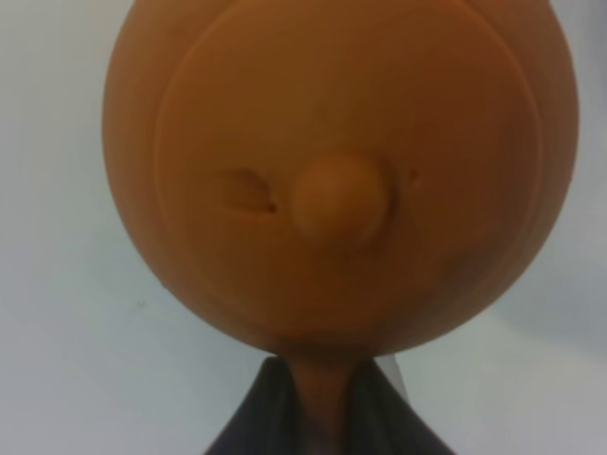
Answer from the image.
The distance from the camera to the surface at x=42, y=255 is 23.8 centimeters.
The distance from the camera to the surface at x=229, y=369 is 25.9 centimeters.
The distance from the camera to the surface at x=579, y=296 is 18.9 centimeters.
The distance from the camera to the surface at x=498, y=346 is 22.2 centimeters.
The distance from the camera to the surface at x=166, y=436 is 26.8 centimeters.
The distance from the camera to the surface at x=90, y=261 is 24.2 centimeters.
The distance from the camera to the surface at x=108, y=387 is 26.0 centimeters.
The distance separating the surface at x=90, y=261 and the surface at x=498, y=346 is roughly 16.8 centimeters.
